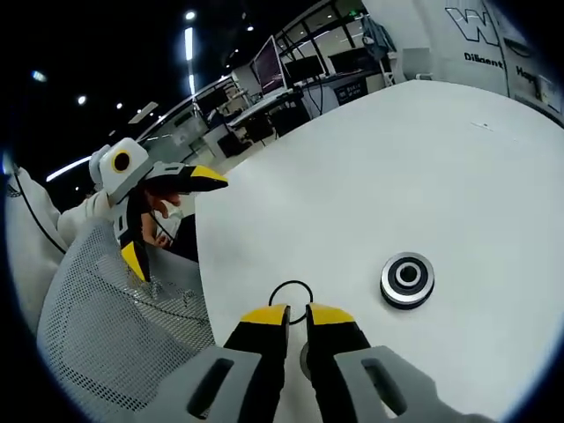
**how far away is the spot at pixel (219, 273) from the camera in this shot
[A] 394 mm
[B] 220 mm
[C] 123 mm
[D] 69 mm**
[B] 220 mm

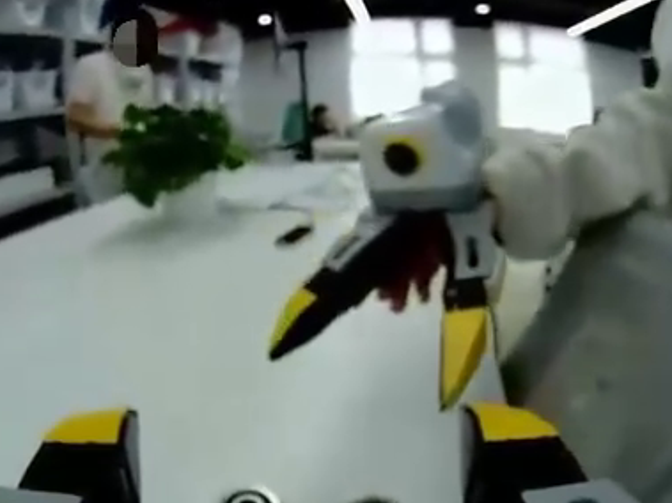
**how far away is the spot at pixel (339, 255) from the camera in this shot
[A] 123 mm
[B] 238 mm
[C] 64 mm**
[B] 238 mm

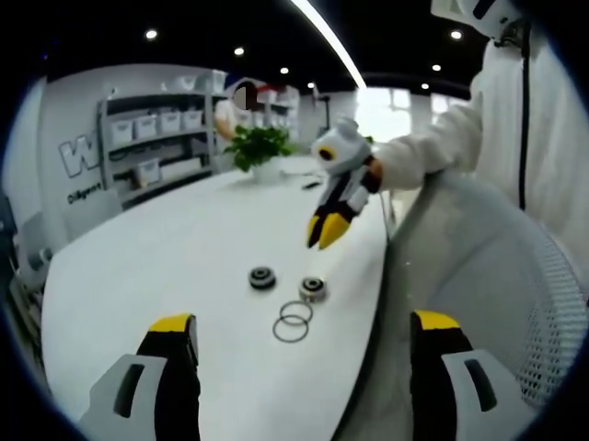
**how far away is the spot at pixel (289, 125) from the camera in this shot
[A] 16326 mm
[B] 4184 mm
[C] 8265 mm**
[B] 4184 mm

